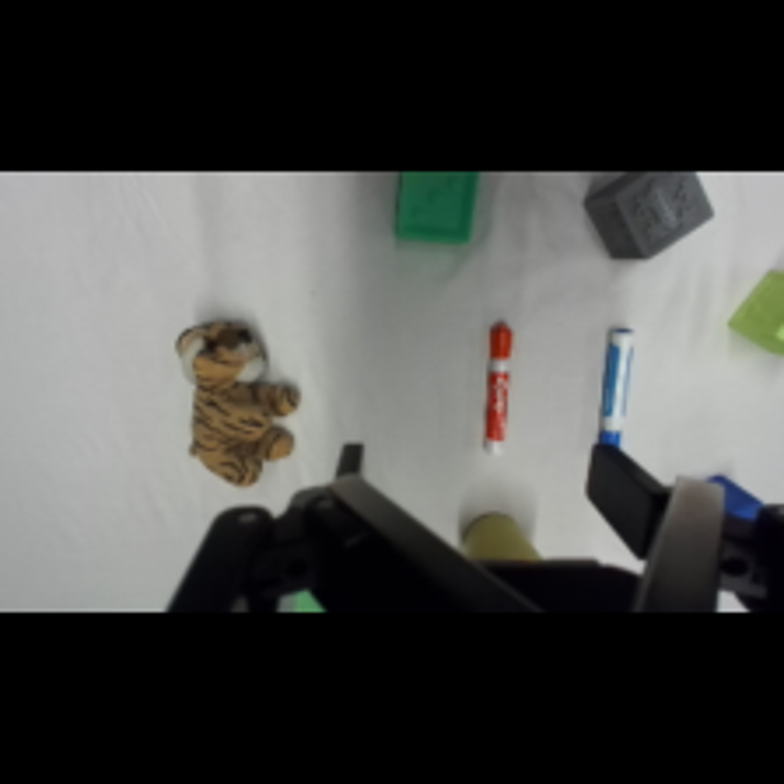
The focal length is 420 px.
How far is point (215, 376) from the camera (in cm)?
35.1
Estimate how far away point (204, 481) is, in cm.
43.5
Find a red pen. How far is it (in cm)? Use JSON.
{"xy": [498, 383], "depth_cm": 40.0}
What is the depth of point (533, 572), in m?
0.086
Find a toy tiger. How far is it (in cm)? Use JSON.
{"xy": [232, 404], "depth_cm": 35.4}
